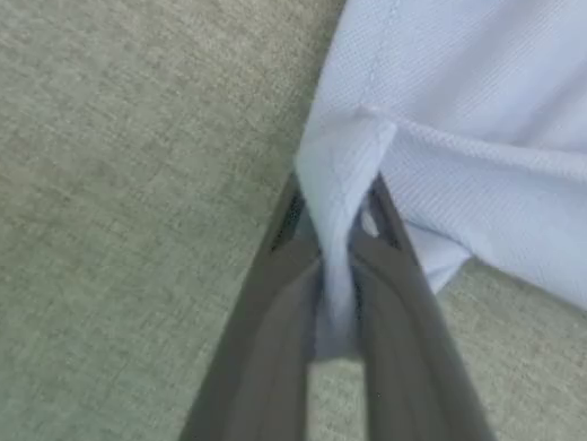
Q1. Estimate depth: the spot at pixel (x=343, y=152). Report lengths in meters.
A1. It's about 0.090 m away.

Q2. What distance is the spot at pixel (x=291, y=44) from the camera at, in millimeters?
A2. Around 125 mm.

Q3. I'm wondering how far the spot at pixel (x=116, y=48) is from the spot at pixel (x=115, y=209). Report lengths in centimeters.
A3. Around 3.4 cm, point to point.

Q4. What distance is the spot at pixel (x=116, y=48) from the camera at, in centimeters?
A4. 11.3 cm from the camera.

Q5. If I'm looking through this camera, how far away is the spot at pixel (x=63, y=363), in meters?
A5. It's roughly 0.116 m from the lens.

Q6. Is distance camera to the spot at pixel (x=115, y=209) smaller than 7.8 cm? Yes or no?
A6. No.

